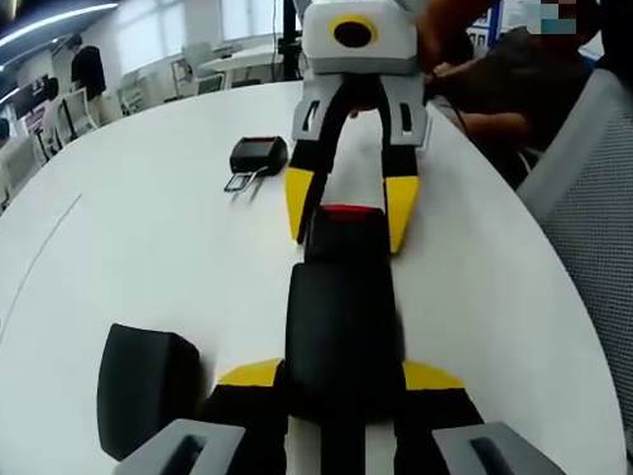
Prompt: Does the surface at 197,366 lie farther from the camera than the surface at 147,292? (Y/N)
Response: N

Prompt: Depth to the surface at 435,335, please. In centimeters, please. Reply in plain English.
Response: I'd say 12.7 cm.

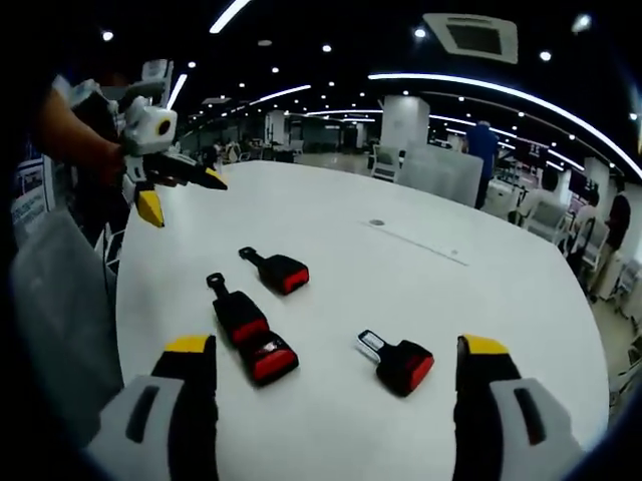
Prompt: Does the surface at 299,216 lie farther from the camera than the surface at 450,377? (Y/N)
Response: Y

Prompt: Depth to the surface at 331,209, please. In centimeters, please. Reply in plain English.
Response: I'd say 61.3 cm.

